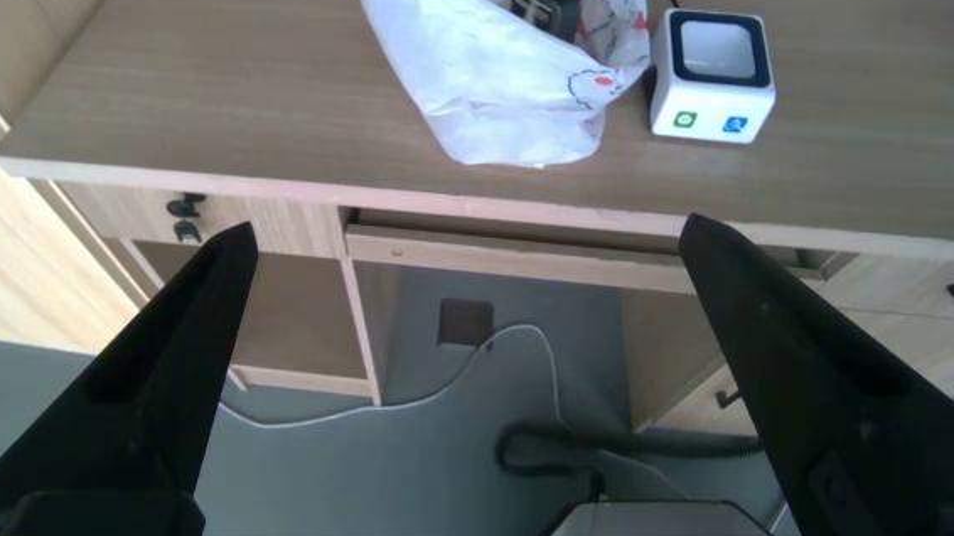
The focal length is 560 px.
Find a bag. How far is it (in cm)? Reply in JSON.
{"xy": [513, 90], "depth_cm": 44.8}
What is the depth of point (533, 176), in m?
0.505
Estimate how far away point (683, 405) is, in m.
0.909
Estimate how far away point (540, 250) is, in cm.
58.4
